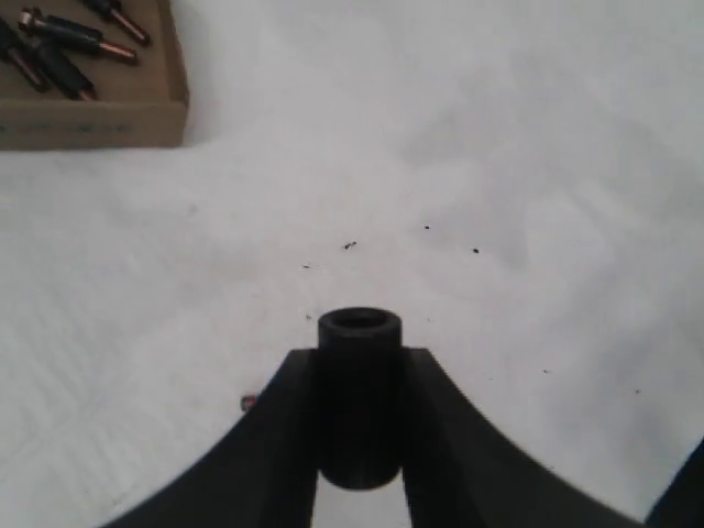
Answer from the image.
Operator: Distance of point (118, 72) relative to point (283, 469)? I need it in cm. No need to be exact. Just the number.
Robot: 38
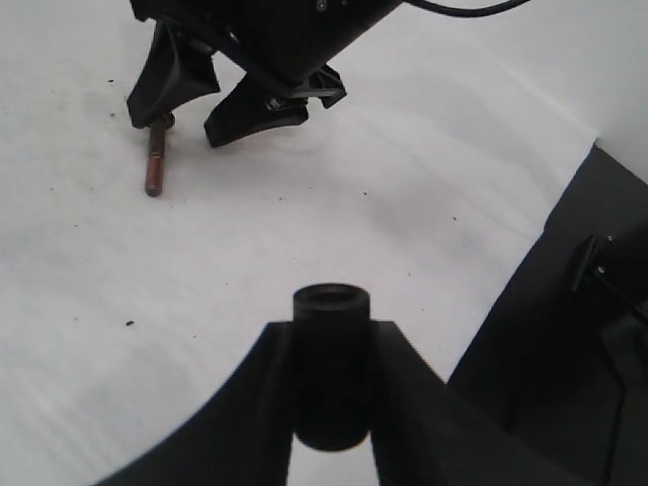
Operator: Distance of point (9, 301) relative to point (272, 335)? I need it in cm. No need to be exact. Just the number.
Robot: 17
